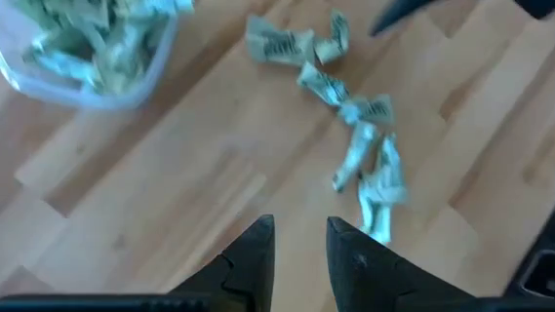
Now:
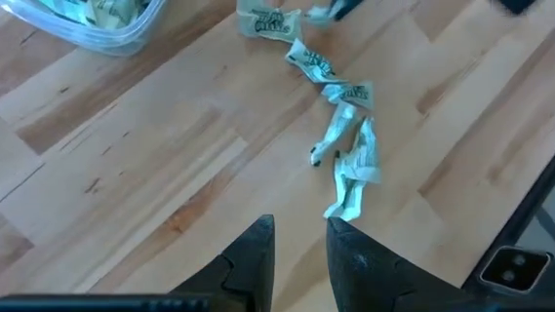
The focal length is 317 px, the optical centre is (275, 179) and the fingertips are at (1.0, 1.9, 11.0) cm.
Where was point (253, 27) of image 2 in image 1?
[263, 51]
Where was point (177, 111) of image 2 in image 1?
[193, 154]
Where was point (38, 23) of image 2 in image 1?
[46, 98]
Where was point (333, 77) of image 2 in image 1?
[348, 97]
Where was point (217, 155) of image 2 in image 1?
[238, 194]
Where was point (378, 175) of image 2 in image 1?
[405, 194]
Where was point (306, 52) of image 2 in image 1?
[318, 74]
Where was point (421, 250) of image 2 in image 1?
[454, 265]
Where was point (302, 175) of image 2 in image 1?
[326, 203]
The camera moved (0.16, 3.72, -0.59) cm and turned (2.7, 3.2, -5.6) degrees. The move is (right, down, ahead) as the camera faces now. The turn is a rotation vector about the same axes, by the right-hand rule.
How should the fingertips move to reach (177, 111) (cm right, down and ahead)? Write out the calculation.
In image 1: (193, 154)
Lens distortion: small
Without the rotation = (193, 154) rotated by (-2.7, -3.2, 5.6) degrees = (176, 160)
Parallax in y = 160 − 111 = 49 px
Pixels from centre = 160 − 179 = -19 px
Depth = (focal length × move down − pixels from centre × move ahead) ÷ parallax = (317 × 3.72 − (-19) × (-0.59)) ÷ 49 = (1179.24 − 11.21) ÷ 49 = 1168.03 ÷ 49 = 23.8 cm
Right of the camera = (x − centre x) × depth ÷ focal length = (177 − 275) × 23.8 ÷ 317 = -7.4 cm
Down from the camera = (y − centre y) × depth ÷ focal length = (111 − 179) × 23.8 ÷ 317 = -5.1 cm
Offset = (right, down, depth) − fingertips = (-7.4, -5.1, 23.8) − (1.0, 1.9, 11.0) = (-8.4, -7.0, 12.8) cm
Would the fingertips close on that exact spot? no
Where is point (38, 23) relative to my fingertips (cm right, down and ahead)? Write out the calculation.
In image 1: (46, 98)
Lens distortion: small
Without the rotation = (46, 98) rotated by (-2.7, -3.2, 5.6) degrees = (30, 87)
Parallax in y = 87 − 23 = 64 px
Pixels from centre = 87 − 179 = -92 px
Depth = (focal length × move down − pixels from centre × move ahead) ÷ parallax = (317 × 3.72 − (-92) × (-0.59)) ÷ 64 = (1179.24 − 54.28) ÷ 64 = 1124.96 ÷ 64 = 17.6 cm
Right of the camera ≈ -13.3 cm
Down from the camera ≈ -8.8 cm
Offset = (right, down, depth) − fingertips = (-13.3, -8.8, 17.6) − (1.0, 1.9, 11.0) = (-14.3, -10.7, 6.6) cm
Would the fingertips close on that exact spot? no
